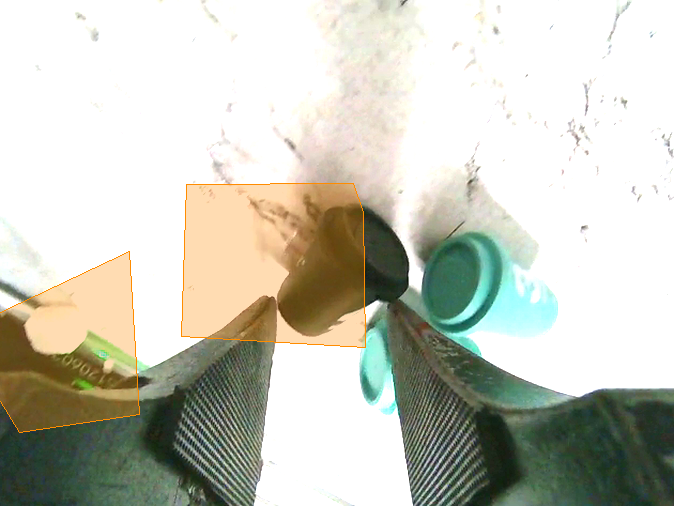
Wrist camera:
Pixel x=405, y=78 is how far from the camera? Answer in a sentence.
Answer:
The camera is separated from pixel x=405, y=78 by 5.1 in.
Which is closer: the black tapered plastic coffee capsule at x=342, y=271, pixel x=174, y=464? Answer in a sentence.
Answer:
Comparing the black tapered plastic coffee capsule at x=342, y=271 and pixel x=174, y=464, the smaller distance from the camera belongs to pixel x=174, y=464.
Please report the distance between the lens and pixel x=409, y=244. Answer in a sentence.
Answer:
The distance from the camera to pixel x=409, y=244 is 6.2 in.
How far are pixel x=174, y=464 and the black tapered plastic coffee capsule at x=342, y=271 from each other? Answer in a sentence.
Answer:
The segment joining pixel x=174, y=464 and the black tapered plastic coffee capsule at x=342, y=271 has a length of 2.8 in.
